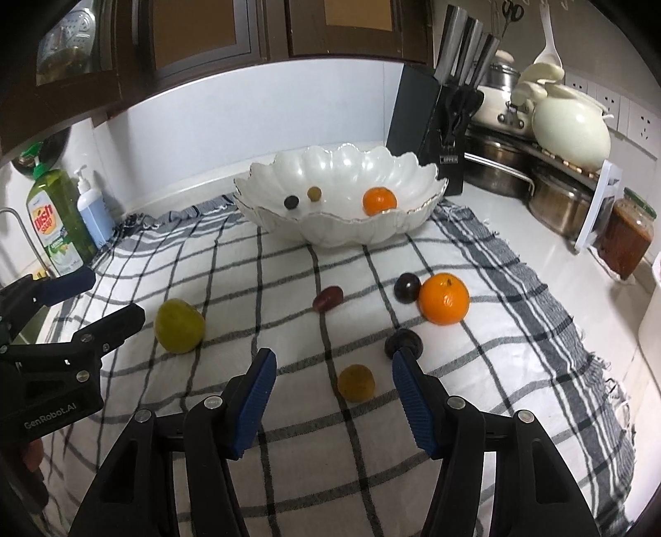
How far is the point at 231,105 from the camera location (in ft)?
1.132

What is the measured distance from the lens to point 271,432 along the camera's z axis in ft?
0.495

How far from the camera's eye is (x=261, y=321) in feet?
0.736

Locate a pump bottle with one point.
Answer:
(93, 210)

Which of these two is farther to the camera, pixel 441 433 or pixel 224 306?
pixel 224 306

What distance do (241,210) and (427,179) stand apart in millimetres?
254

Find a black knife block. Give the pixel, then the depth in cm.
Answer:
(429,136), 32.8 cm

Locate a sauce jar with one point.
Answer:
[626, 240]

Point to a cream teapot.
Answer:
[570, 128]

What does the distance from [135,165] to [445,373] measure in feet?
1.898

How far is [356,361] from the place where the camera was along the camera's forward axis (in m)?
0.191

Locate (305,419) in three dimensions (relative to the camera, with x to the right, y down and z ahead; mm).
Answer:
(-20, 94, 158)

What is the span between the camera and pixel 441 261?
0.890ft

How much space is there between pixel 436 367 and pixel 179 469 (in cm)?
21.3

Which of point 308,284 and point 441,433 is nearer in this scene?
point 441,433

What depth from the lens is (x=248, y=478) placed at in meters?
0.125

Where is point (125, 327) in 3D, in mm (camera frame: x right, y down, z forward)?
(-122, 25, 110)

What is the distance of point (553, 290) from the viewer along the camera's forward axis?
227 mm

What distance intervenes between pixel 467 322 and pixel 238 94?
19.29 inches

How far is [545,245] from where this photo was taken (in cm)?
29.4

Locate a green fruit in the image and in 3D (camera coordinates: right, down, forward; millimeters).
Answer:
(178, 325), at (-127, 34, 178)

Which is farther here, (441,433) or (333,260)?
(333,260)

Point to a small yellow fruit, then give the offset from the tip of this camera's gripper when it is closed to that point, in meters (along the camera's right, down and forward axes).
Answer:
(356, 382), offset (0.014, 0.028, 0.030)
